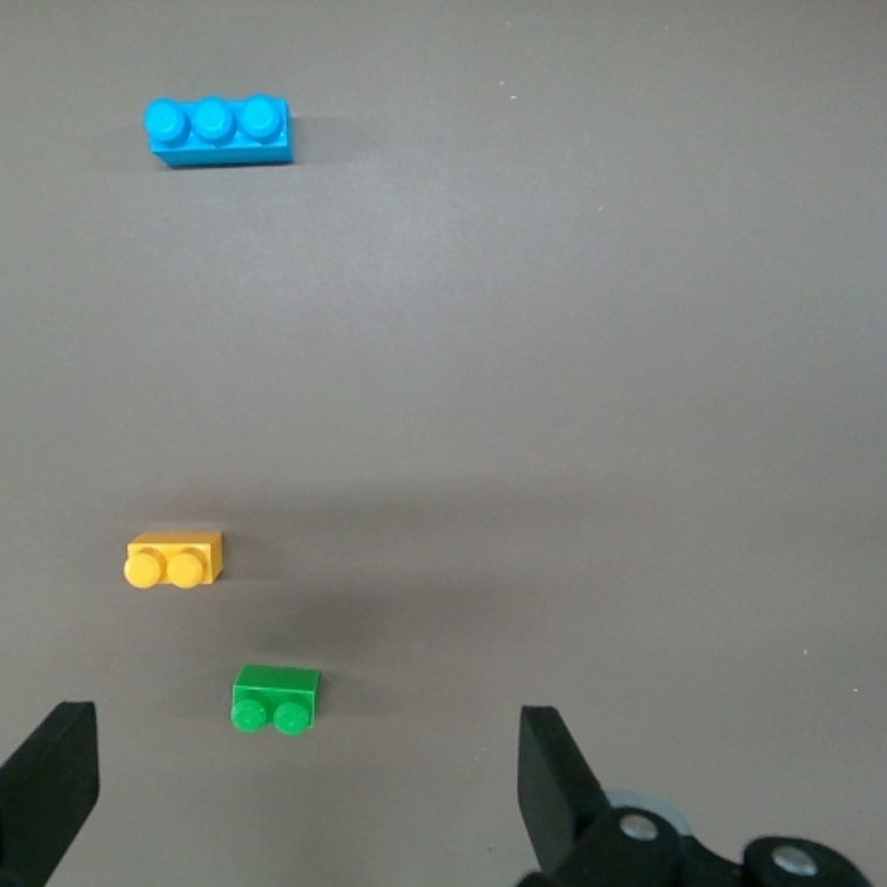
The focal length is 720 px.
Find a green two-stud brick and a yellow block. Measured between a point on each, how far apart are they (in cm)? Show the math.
Green two-stud brick: at (276, 699), depth ~ 53.7 cm
Yellow block: at (174, 558), depth ~ 51.6 cm
Offset across the image ~ 13.0 cm
Depth offset = 53.7 - 51.6 = 2.1 cm
Total distance = sqrt(offset across the image**2 + depth offset**2) = sqrt(13.0**2 + 2.1**2) = 13.2 cm
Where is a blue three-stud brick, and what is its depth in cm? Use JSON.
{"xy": [218, 130], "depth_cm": 47.2}
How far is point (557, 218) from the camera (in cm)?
52.4
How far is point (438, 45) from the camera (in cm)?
50.8
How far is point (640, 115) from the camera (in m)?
0.51
